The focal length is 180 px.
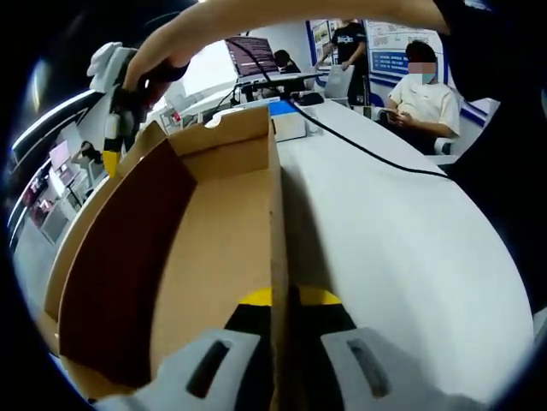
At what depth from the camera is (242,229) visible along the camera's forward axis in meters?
0.184

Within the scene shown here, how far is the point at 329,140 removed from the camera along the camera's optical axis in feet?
0.983

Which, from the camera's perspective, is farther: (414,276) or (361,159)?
(361,159)

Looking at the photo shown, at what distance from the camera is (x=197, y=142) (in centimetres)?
22.3

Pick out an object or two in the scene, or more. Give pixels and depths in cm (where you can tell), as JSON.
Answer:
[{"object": "white table", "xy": [402, 231], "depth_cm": 14.9}, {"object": "black cable", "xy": [367, 151]}, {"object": "open cardboard shoe box", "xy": [214, 239], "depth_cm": 18.1}]

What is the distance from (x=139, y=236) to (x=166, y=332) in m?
0.108

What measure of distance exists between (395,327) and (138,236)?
0.837ft

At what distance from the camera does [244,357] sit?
1.87 inches

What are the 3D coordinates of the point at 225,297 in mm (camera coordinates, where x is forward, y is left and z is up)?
(131, 49, -70)

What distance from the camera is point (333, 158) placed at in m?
0.253

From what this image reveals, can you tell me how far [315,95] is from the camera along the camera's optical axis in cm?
53.8

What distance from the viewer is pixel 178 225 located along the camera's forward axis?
8.15 inches

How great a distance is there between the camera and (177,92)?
2.429m

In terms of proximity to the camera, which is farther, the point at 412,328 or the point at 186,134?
the point at 186,134

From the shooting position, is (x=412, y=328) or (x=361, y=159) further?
(x=361, y=159)

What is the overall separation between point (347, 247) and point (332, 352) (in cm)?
10.9

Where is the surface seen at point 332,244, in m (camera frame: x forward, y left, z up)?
(0.153, -0.043, -0.028)

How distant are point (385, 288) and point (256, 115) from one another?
235 mm
